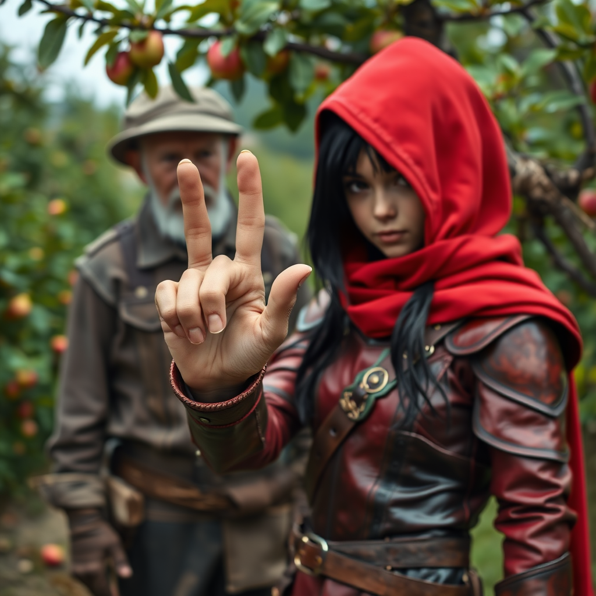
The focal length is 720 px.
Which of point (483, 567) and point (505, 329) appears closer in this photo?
point (505, 329)

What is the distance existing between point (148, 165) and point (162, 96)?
0.26 metres

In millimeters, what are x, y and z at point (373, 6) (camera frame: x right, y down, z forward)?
(233, -897, 2213)

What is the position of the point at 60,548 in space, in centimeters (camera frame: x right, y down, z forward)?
(-143, 151, 433)

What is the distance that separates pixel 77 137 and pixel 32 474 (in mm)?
3546

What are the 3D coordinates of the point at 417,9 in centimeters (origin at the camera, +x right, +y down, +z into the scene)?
(35, -85, 212)

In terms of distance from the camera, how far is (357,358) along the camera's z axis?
5.26ft

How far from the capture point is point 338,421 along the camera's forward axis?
5.12 feet

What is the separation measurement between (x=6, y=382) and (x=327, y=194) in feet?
8.95

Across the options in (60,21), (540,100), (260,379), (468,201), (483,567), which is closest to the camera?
(260,379)

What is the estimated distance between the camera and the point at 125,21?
1.90 metres

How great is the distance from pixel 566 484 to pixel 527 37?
3.51 metres

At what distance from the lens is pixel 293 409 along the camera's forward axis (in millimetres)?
1707

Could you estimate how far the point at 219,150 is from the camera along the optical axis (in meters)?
2.54

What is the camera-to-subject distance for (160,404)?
2.39 m

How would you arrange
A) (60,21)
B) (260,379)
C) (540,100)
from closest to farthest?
(260,379), (60,21), (540,100)

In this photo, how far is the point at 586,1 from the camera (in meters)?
2.15

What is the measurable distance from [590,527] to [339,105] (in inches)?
109

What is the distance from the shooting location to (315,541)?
1.60 meters

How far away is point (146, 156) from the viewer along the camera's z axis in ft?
8.25

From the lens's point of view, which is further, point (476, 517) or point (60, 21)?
point (60, 21)

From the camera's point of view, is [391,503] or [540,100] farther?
[540,100]

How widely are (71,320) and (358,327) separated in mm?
1236
